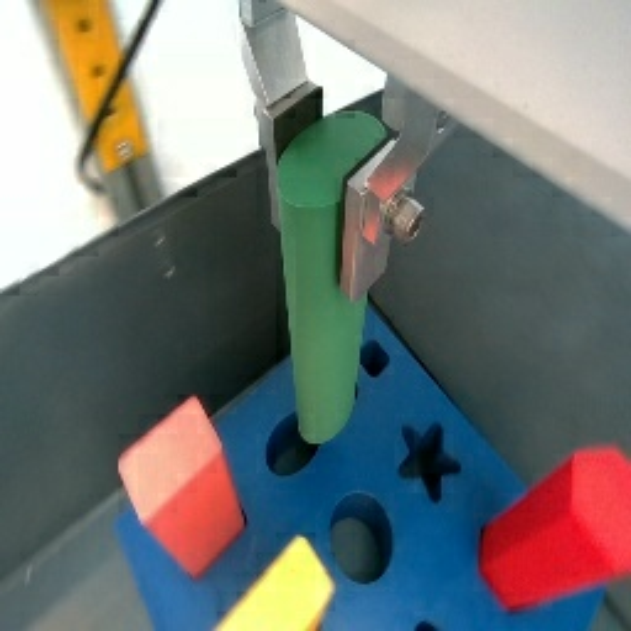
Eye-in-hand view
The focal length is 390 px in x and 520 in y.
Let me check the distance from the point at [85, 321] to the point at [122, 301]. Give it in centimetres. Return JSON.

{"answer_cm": 2.4}

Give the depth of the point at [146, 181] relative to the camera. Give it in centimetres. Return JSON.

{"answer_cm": 29.2}

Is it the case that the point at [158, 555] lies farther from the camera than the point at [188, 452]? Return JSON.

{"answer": true}

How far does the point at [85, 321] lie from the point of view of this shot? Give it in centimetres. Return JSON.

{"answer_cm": 24.5}

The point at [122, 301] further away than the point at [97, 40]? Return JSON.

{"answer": true}

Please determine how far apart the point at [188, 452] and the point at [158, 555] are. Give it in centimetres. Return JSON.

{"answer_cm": 10.8}

